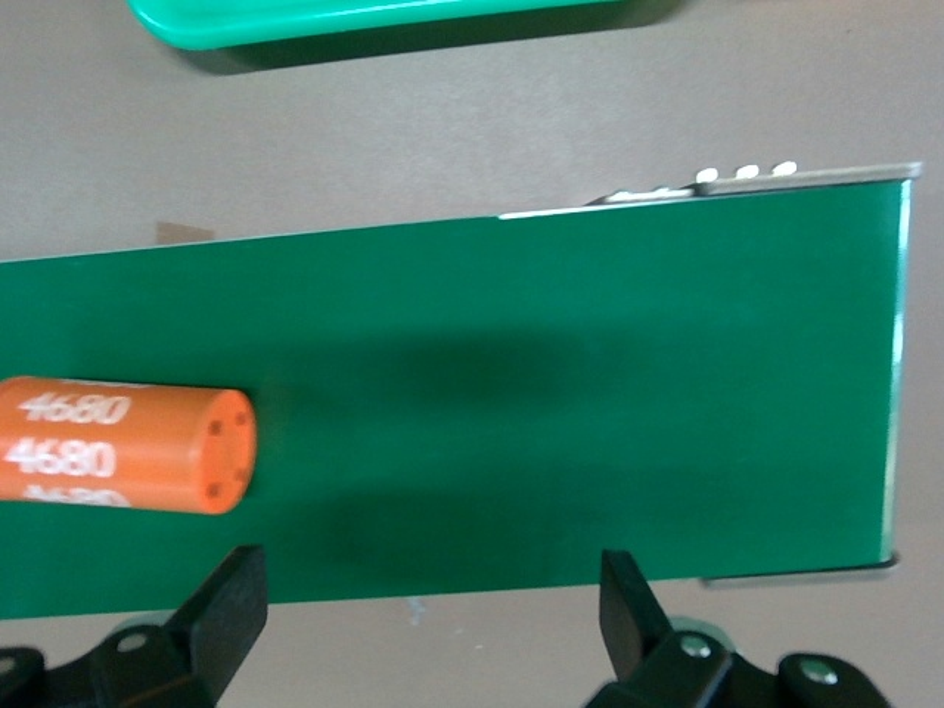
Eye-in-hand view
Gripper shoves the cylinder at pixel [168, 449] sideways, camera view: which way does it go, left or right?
left
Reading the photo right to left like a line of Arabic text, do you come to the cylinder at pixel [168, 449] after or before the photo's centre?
after
